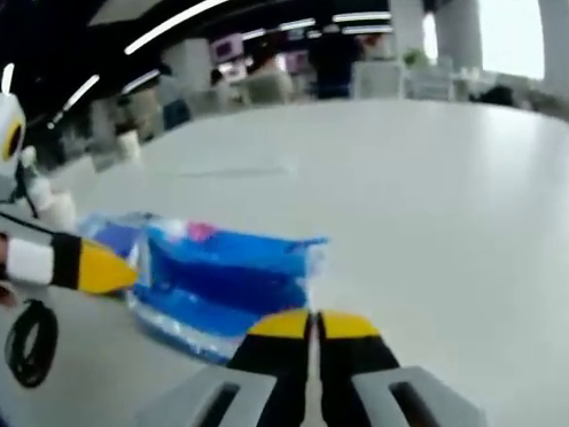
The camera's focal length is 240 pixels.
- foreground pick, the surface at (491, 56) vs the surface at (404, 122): the surface at (404, 122)
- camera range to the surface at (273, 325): 3.7 inches
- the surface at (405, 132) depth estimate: 15.6 inches
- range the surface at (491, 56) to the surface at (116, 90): 281.0 inches
